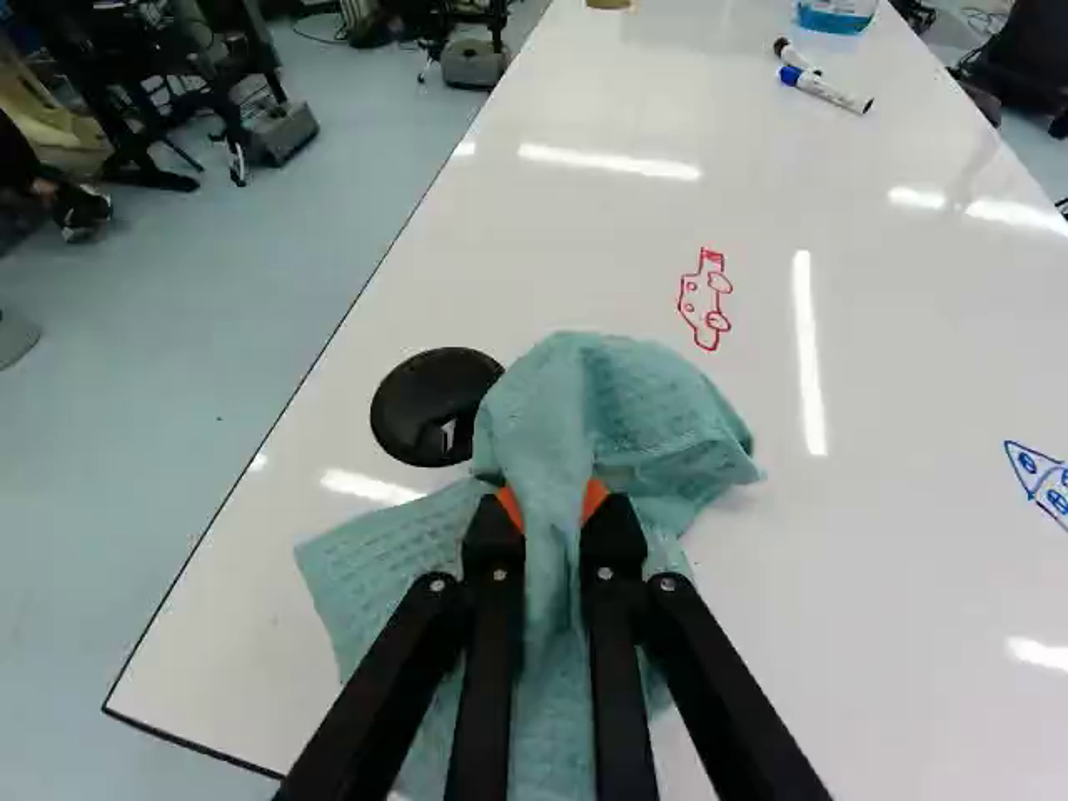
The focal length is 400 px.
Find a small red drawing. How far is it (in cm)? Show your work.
Pixel: (705, 301)
Edge pixels: (676, 298), (723, 300)
Apparent span = √((723 - 676)² + (300 - 298)²) = 47 px
Actual span ≈ 3.5 cm
Distance = focal length · actual span / apparent span = 400 · 3.5 / 47 = 29.8 cm
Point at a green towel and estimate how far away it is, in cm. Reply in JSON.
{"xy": [651, 409], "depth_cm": 19.9}
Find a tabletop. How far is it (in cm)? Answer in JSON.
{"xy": [601, 219], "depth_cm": 34.5}
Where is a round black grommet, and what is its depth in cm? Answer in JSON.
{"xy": [431, 406], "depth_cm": 22.1}
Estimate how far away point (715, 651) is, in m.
0.103
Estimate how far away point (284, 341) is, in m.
1.294
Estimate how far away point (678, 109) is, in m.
0.453
